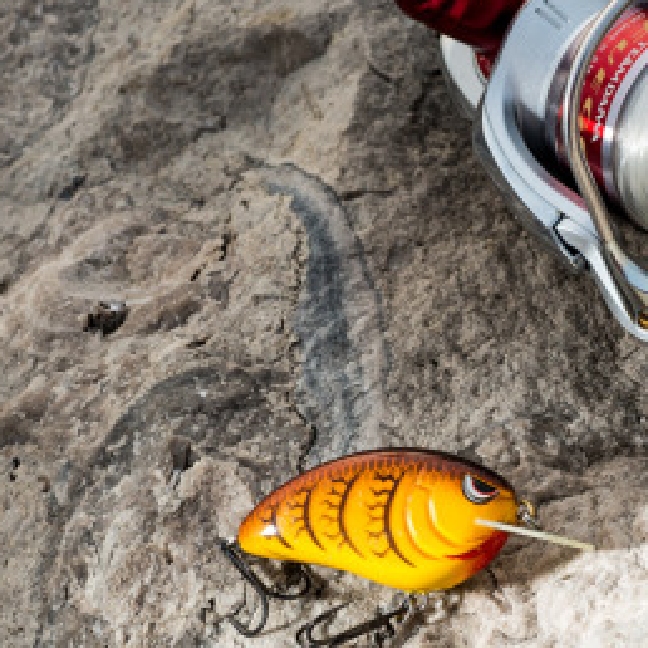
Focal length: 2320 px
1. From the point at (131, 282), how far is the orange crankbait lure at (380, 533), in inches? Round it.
4 in
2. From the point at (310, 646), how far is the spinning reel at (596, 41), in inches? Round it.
5 in
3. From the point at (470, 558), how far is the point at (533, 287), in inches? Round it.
3 in
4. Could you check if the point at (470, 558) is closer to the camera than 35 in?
yep
